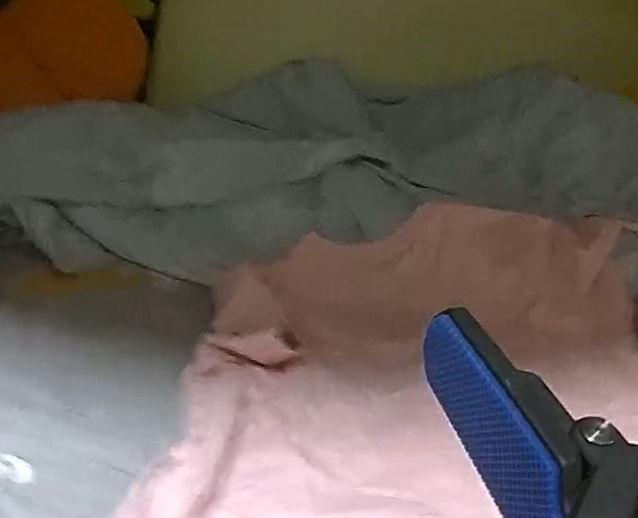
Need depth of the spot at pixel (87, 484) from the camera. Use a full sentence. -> Relative to the camera, the spot at pixel (87, 484) sits at a depth of 0.292 metres.
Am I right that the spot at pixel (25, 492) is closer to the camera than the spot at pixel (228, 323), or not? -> Yes
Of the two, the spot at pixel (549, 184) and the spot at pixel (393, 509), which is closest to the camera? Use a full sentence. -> Checking the spot at pixel (549, 184) against the spot at pixel (393, 509), the one with less depth is the spot at pixel (393, 509).
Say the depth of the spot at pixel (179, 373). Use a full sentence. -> In camera coordinates, the spot at pixel (179, 373) has a depth of 0.454 metres.
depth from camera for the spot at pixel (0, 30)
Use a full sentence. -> The camera is separated from the spot at pixel (0, 30) by 0.921 metres.
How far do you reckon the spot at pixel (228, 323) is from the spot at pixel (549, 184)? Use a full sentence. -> Between the spot at pixel (228, 323) and the spot at pixel (549, 184), the distance is 0.578 metres.
